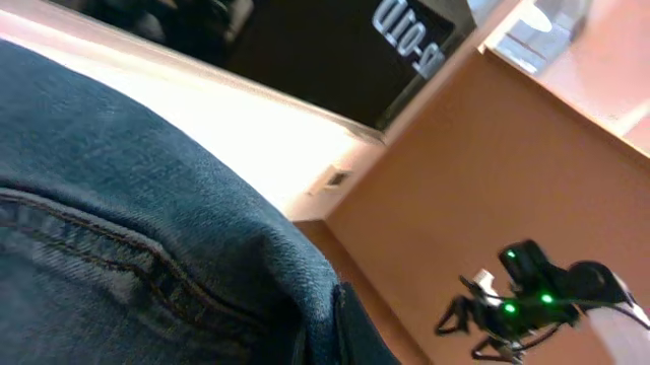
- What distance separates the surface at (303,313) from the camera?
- 7.4 centimetres.
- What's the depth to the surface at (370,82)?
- 92.3 centimetres.
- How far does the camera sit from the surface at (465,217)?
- 100.2 centimetres.
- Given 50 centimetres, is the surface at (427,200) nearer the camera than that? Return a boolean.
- False
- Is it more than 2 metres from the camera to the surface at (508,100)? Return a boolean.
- False
